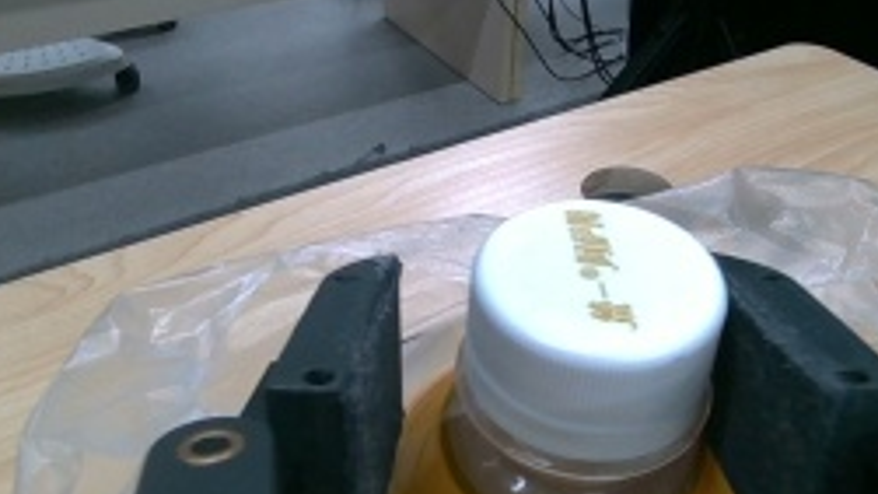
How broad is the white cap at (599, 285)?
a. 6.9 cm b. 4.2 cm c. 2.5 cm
c
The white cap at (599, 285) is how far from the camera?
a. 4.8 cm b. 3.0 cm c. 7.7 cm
c
